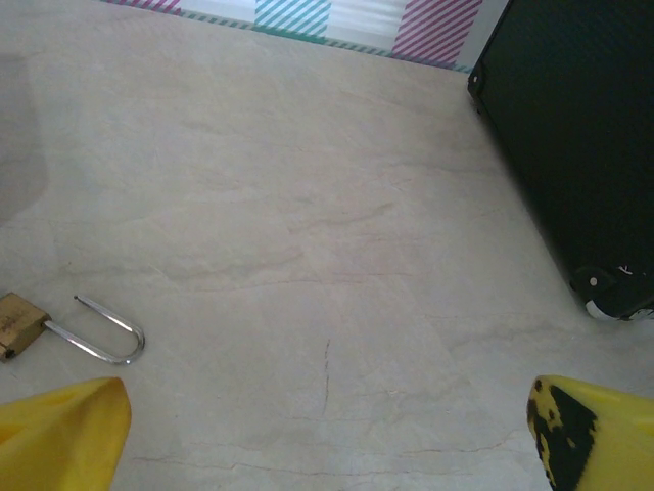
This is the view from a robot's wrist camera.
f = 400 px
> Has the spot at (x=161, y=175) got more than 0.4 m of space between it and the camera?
no
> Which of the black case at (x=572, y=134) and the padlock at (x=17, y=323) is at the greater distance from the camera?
black case
